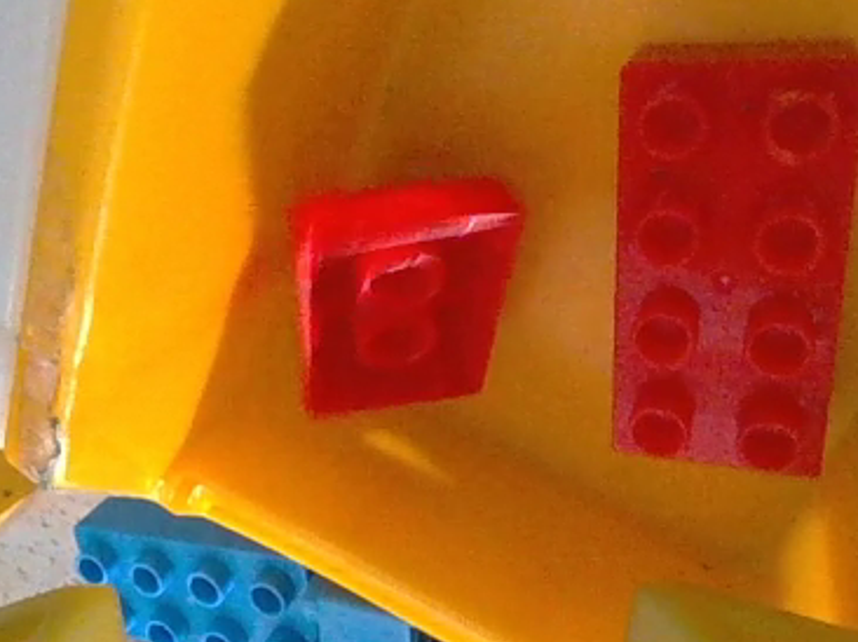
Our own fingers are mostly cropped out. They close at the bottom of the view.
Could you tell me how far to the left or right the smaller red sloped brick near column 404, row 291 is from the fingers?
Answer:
My estimate is 0.5 centimeters to the right.
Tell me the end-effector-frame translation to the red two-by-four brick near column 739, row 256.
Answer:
5.2 centimeters to the right, 1.9 centimeters up and 5.1 centimeters forward to reach the red two-by-four brick near column 739, row 256.
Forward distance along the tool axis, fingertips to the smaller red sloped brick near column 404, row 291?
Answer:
5.7 centimeters along the approach axis.
